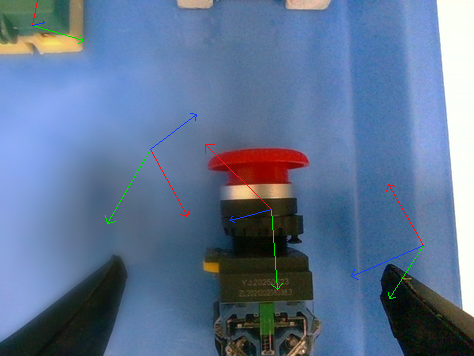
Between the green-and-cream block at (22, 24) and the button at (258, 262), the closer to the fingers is the button.
